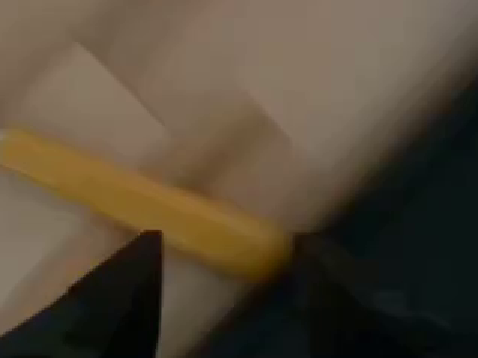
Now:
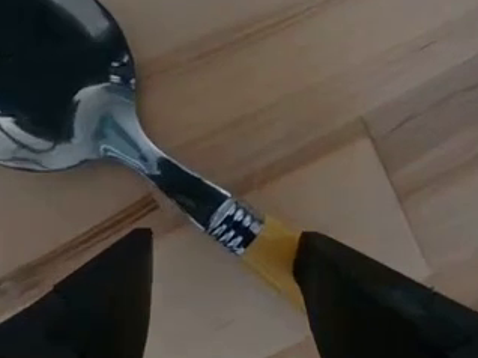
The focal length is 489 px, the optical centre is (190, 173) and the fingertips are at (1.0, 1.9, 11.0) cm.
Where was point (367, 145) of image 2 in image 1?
[79, 46]
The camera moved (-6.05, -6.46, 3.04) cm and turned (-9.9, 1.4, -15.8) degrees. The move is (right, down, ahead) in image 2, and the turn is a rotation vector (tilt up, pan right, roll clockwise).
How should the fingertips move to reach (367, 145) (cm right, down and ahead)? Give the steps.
Match in image 1: (79, 46)
Lens distortion: small
Without the rotation = (79, 46) rotated by (9.9, -1.4, 15.8) degrees = (112, -79)
Parallax in x = 112 - 367 = -255 px
Pixels from centre = 112 - 190 = -78 px
Depth = (focal length * move right - pixels from centre * move ahead) / parallax = (489 * (-6.05) - (-78) * 3.04) / (-255) = (-2958.45 - (-237.12)) / (-255) = -2721.33 / (-255) = 10.7 cm
Right of the camera = (x - centre x) * depth / focal length = (367 - 190) * 10.7 / 489 = 3.9 cm
Down from the camera = (y - centre y) * depth / focal length = (145 - 173) * 10.7 / 489 = -0.6 cm
From the fingertips = (right, down, depth) - fingertips = (3.9, -0.6, 10.7) - (1.0, 1.9, 11.0) = (2.9, -2.5, -0.3) cm
Between the fingers? no
